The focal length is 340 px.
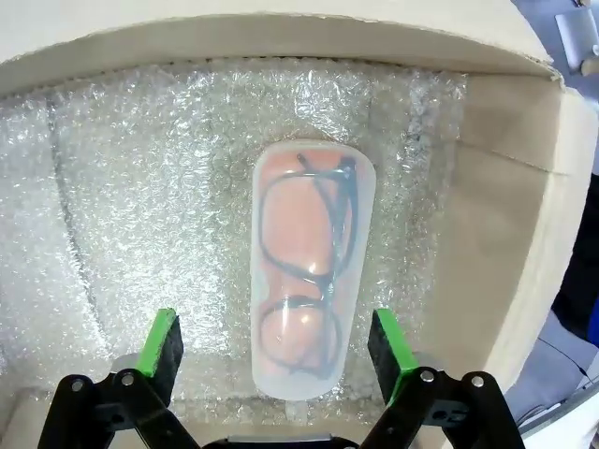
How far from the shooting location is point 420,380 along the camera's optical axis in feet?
0.30

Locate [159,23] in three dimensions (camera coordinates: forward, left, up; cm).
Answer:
(7.0, 3.6, 5.3)

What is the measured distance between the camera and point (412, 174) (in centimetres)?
18.1

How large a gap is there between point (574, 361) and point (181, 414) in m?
2.51

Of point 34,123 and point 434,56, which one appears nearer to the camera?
point 434,56

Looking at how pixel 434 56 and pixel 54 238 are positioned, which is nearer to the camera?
pixel 434 56

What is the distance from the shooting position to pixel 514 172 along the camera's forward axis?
125 mm

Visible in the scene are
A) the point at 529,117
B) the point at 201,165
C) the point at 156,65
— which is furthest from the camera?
the point at 201,165

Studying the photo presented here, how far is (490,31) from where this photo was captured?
81 millimetres

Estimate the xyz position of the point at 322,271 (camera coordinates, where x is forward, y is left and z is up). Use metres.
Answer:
(0.185, -0.012, -0.022)

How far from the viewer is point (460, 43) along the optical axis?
8.7cm

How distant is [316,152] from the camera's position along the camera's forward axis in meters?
0.16

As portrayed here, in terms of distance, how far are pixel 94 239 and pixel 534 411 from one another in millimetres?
2933

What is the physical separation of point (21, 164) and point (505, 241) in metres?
0.27

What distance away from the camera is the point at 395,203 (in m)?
0.19

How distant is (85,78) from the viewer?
140 mm

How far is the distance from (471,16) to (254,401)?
27.0cm
